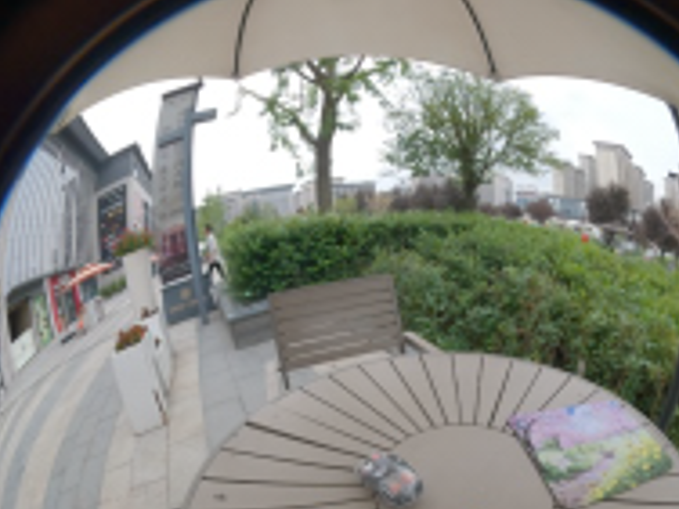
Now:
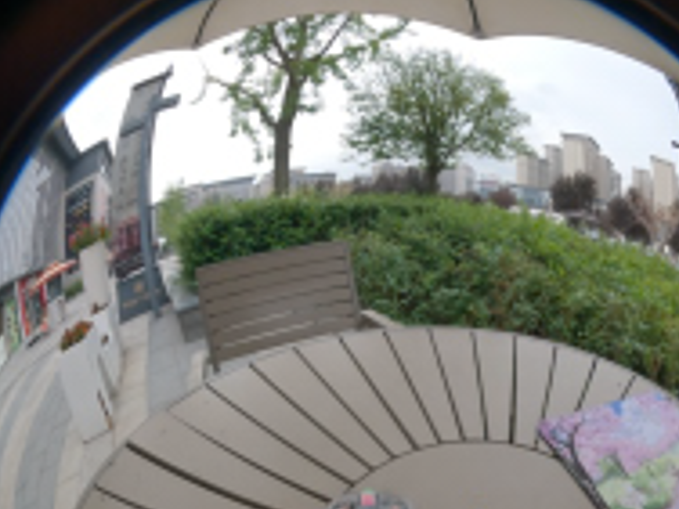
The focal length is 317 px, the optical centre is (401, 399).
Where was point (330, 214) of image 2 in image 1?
[373, 233]
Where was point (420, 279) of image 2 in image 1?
[457, 298]
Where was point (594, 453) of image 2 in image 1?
[541, 435]
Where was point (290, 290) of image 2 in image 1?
[346, 315]
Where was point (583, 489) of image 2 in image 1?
[527, 453]
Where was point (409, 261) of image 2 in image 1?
[447, 283]
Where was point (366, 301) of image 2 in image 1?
[407, 319]
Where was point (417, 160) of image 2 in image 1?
[454, 175]
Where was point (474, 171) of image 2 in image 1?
[512, 182]
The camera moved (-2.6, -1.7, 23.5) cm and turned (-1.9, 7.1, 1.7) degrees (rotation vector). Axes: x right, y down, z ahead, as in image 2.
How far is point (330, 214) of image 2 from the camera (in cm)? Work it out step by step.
Match in image 1: (373, 233)
Lens distortion: too large to triangulate
Depth by eye: about 304.7 cm
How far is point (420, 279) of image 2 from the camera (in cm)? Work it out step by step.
Match in image 1: (457, 298)
Lens distortion: small
Without the rotation = (457, 298) rotated by (1.9, -7.1, -1.7) degrees = (414, 287)
Shift in y = 287 - 279 = 8 px, too small to triangulate
Depth by eye: about 224.3 cm
